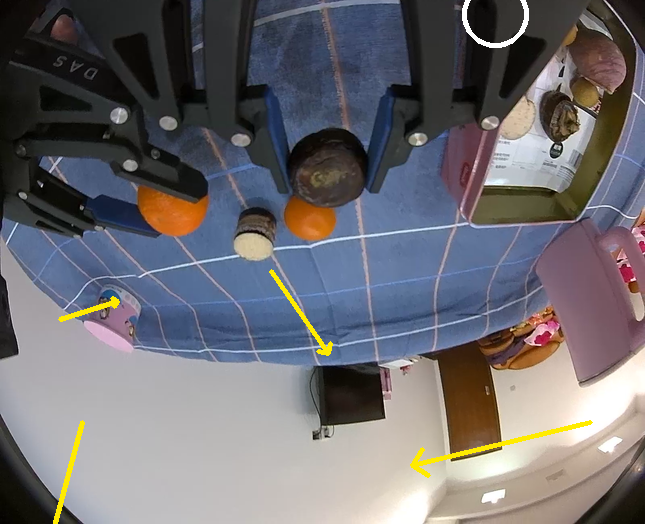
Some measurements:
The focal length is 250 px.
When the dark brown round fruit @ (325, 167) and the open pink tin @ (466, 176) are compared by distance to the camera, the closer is the dark brown round fruit.
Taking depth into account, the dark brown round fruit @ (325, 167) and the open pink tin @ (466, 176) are 9.3cm apart.
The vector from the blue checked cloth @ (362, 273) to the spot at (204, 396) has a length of 112.8cm.
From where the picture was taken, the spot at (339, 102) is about 12.9cm away.
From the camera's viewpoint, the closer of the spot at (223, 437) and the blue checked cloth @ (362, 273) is the blue checked cloth @ (362, 273).
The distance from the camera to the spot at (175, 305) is 32.9cm.
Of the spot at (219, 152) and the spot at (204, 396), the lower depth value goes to the spot at (219, 152).
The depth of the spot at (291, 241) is 22.5cm.
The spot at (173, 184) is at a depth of 10.0cm.
